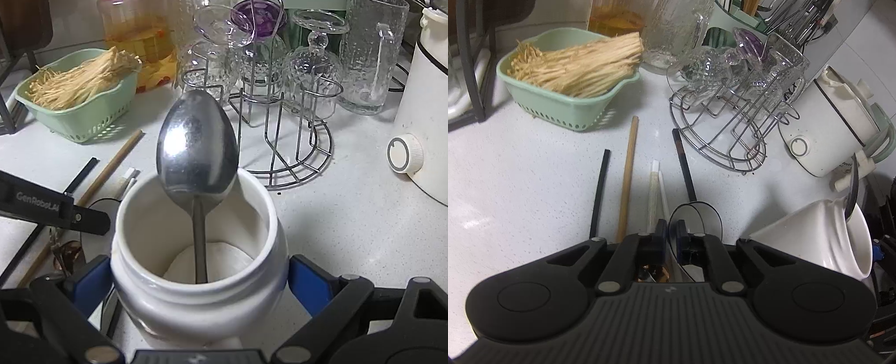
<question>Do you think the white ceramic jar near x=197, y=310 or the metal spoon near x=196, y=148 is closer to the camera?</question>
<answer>The white ceramic jar</answer>
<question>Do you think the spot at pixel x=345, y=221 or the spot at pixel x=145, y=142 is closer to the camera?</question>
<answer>The spot at pixel x=345, y=221</answer>
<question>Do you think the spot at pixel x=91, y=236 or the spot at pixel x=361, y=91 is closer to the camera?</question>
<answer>The spot at pixel x=91, y=236</answer>
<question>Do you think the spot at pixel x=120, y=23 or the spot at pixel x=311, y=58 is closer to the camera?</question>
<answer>The spot at pixel x=311, y=58</answer>
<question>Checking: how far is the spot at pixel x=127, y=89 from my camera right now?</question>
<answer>~13.7 inches</answer>
